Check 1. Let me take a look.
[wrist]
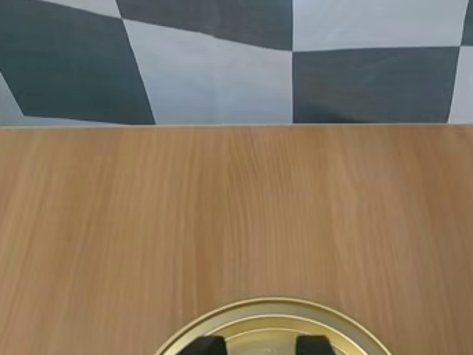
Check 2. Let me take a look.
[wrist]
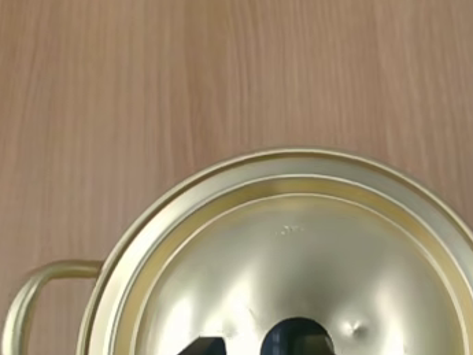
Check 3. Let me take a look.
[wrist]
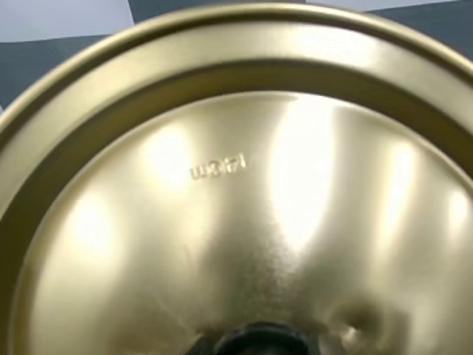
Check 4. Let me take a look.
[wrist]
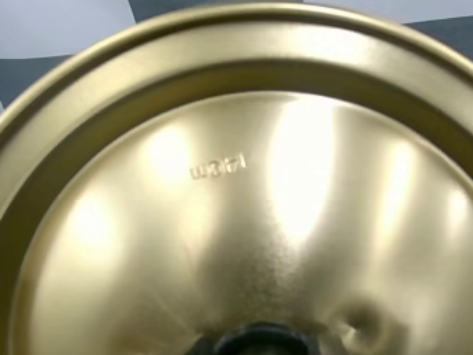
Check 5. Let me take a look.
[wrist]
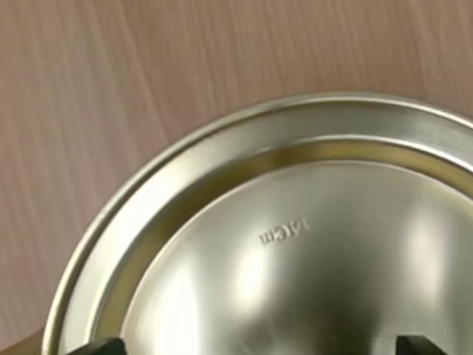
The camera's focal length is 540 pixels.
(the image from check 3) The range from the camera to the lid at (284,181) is 0.147 meters.
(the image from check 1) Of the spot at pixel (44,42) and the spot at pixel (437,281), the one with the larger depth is the spot at pixel (44,42).
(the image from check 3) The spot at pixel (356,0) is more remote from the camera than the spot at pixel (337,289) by 0.321 meters.
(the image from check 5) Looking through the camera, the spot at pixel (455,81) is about 0.210 meters away.
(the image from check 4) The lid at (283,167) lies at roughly 0.147 meters from the camera.
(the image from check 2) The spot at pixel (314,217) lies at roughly 0.227 meters from the camera.
